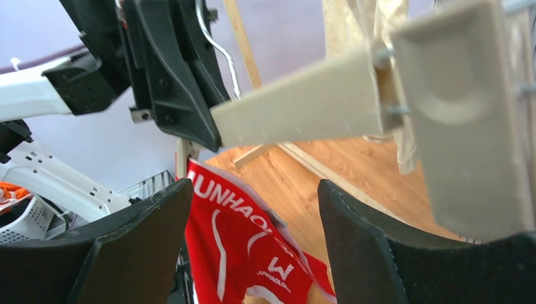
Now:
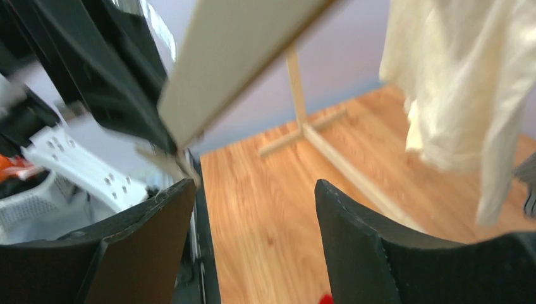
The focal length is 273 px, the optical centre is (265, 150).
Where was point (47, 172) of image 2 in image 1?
[22, 206]
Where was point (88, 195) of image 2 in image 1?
[67, 225]
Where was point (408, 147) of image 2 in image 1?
hidden
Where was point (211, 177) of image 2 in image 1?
hidden
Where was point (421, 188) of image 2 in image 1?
[382, 175]
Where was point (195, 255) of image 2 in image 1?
[178, 265]
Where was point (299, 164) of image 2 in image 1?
[272, 169]
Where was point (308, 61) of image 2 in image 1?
[271, 75]
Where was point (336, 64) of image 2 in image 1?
hidden
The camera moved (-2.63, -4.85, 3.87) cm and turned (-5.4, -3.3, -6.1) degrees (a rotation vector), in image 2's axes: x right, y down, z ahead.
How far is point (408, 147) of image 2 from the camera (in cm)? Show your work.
Same point in image 1: hidden, so can't triangulate
Depth ≈ 34.0 cm
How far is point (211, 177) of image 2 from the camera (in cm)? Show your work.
Same point in image 1: hidden, so can't triangulate
Depth ≈ 71.2 cm
